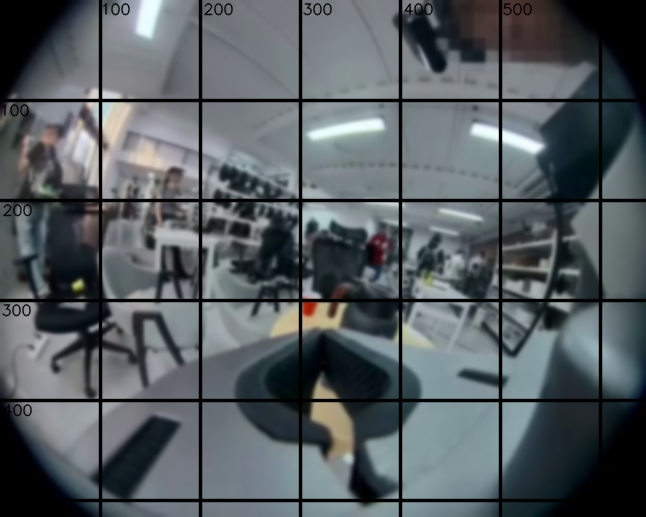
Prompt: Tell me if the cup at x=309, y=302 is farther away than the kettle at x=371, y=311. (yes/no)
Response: yes

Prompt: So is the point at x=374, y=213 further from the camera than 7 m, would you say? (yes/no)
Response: no

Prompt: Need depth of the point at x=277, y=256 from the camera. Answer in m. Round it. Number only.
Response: 2.0

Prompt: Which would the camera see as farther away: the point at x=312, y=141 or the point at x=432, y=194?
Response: point at x=432, y=194

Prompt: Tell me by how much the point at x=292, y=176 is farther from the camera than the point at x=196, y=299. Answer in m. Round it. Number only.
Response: 2.3

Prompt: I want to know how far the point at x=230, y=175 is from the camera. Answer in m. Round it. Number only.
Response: 2.1

